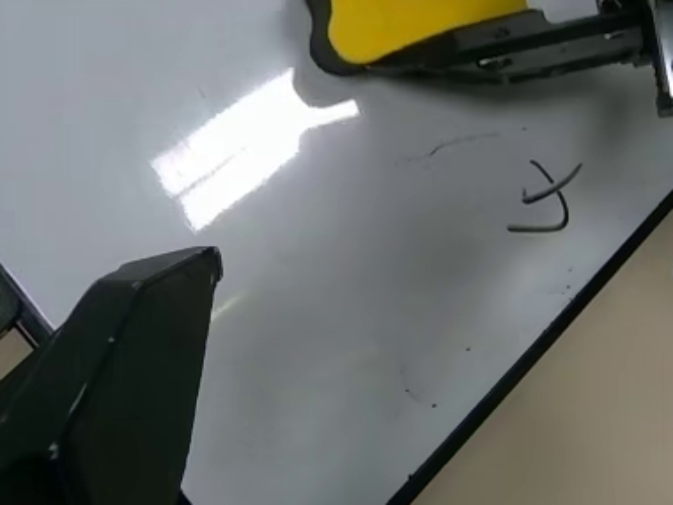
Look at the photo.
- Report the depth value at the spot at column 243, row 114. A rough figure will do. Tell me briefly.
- Looking through the camera, the spot at column 243, row 114 is about 7 inches away.
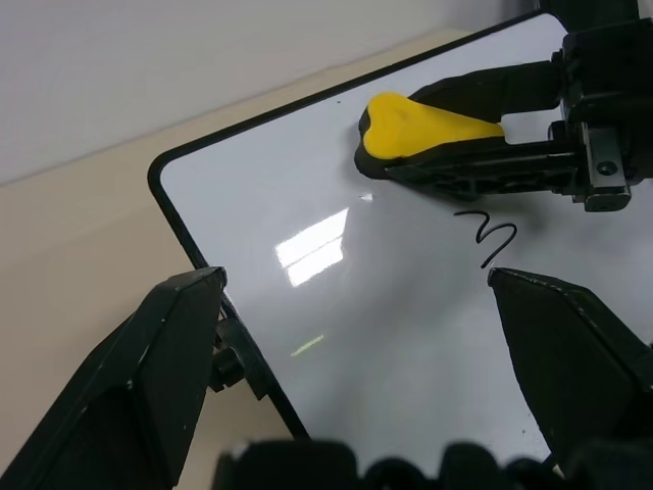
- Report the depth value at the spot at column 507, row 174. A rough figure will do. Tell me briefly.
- Looking through the camera, the spot at column 507, row 174 is about 6 inches away.
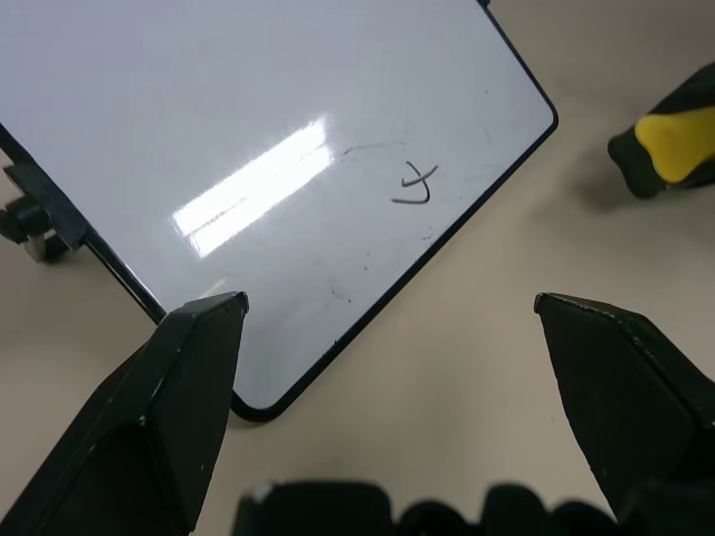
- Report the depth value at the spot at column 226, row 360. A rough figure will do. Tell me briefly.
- Looking through the camera, the spot at column 226, row 360 is about 4 inches away.
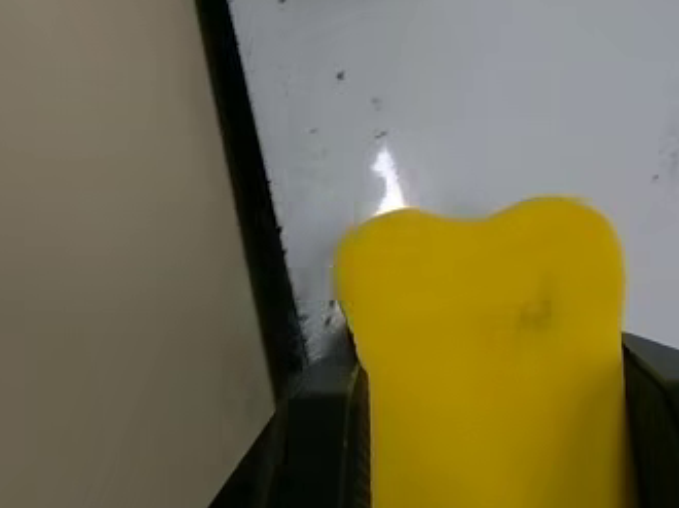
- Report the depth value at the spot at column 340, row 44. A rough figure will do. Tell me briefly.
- Looking through the camera, the spot at column 340, row 44 is about 5 inches away.
